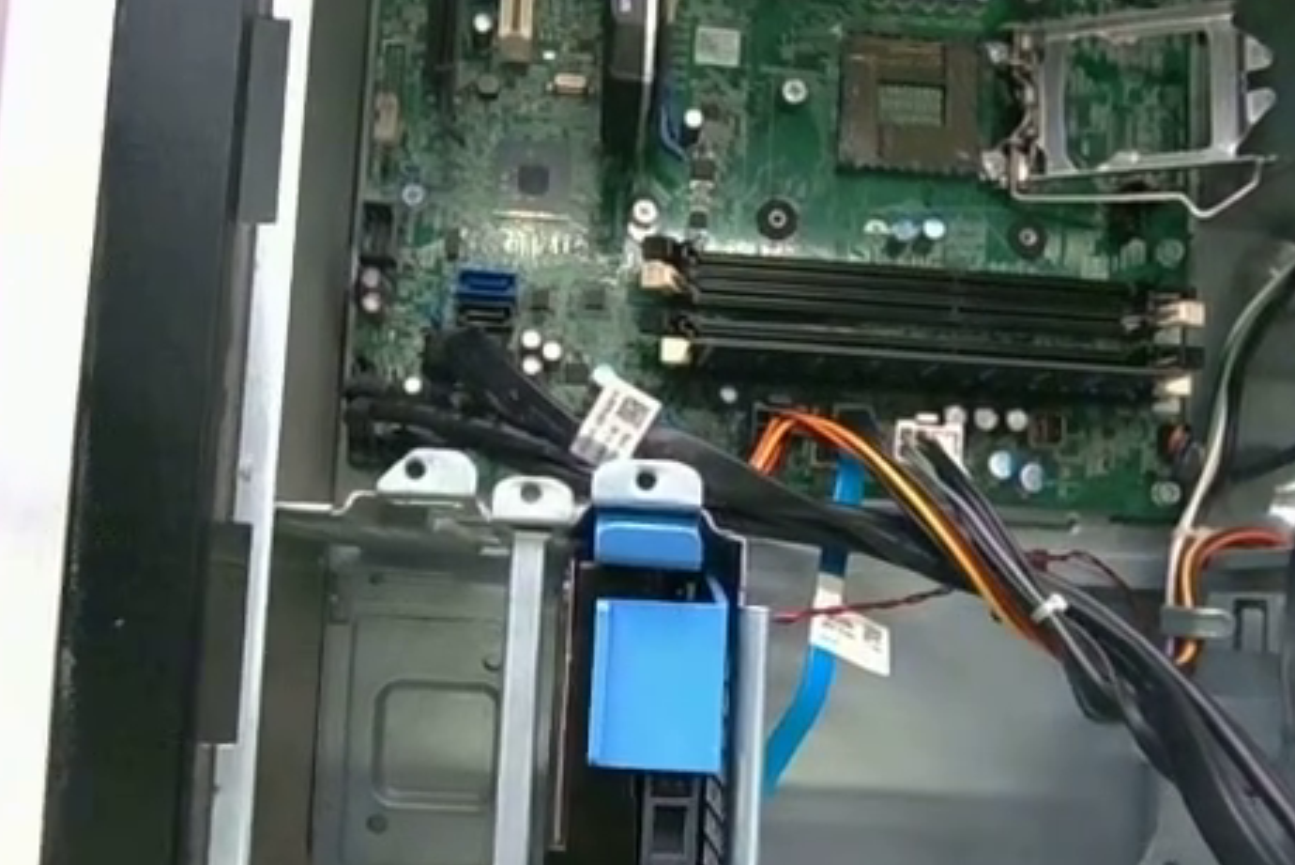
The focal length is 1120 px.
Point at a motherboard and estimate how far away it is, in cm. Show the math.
Location: (705, 80)
Endpoints: (363, 166), (1168, 174)
Apparent span = √((1168 - 363)² + (174 - 166)²) = 805 px
True span ≈ 23.2 cm
Distance = focal length · true span / apparent span = 1120 · 23.2 / 805 = 32.3 cm
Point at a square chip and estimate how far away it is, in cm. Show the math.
Location: (905, 88)
Endpoints: (840, 105), (978, 105)
Apparent span = 978 - 840 = 138 px
True span ≈ 4.1 cm
Distance = focal length · true span / apparent span = 1120 · 4.1 / 138 = 33.3 cm
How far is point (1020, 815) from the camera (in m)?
0.34
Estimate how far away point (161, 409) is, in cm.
15.6
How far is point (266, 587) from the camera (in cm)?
16.3
